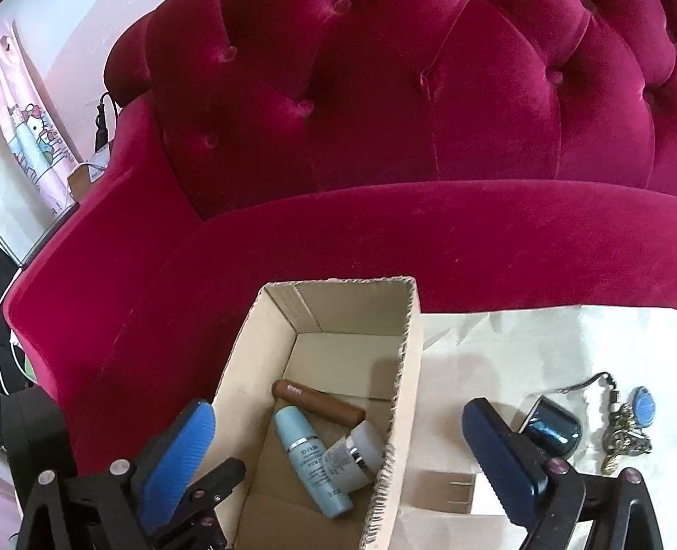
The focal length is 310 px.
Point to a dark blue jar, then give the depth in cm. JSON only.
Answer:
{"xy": [554, 429], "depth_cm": 12.9}

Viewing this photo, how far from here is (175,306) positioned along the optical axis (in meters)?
0.37

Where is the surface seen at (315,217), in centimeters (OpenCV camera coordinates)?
(-3.0, -7.7, 40.5)

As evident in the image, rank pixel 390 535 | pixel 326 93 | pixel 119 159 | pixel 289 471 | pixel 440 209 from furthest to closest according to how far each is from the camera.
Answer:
pixel 119 159 → pixel 326 93 → pixel 440 209 → pixel 289 471 → pixel 390 535

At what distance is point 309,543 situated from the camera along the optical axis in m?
0.14

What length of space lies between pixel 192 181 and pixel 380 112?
0.36 meters

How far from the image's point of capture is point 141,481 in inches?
2.16

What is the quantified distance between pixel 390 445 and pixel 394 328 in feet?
0.37

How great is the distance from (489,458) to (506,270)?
0.694 feet

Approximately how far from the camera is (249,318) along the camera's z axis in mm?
210

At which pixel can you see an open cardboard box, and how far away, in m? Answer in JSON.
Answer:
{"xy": [247, 366], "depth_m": 0.202}

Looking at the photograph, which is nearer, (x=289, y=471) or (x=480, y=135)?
(x=289, y=471)

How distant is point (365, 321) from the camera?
9.11 inches

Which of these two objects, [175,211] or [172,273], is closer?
[172,273]

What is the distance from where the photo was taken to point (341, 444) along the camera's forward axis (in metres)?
0.16

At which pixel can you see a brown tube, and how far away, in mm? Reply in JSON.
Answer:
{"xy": [319, 404], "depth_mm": 205}

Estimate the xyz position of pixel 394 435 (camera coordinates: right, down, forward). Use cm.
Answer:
(2.7, 7.5, 12.9)

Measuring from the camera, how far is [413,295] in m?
0.18

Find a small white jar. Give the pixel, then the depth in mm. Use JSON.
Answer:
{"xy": [354, 456], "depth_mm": 153}

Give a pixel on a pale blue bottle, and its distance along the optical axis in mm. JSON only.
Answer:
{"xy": [312, 461], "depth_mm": 167}

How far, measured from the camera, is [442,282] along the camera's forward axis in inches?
10.40

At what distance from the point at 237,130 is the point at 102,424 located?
468 mm

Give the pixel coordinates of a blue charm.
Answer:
(644, 407)
